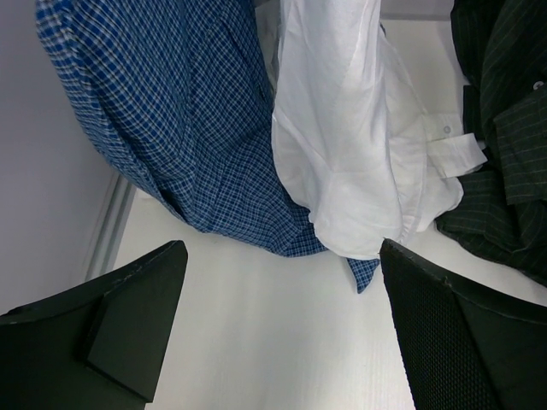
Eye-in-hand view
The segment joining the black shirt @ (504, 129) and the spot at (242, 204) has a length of 0.311 metres.
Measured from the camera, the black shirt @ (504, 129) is 0.376 metres away.
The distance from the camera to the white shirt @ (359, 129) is 0.175 metres.
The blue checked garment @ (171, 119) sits 0.243 metres from the camera.
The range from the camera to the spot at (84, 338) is 0.076 metres.
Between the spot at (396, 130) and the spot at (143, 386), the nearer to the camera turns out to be the spot at (143, 386).
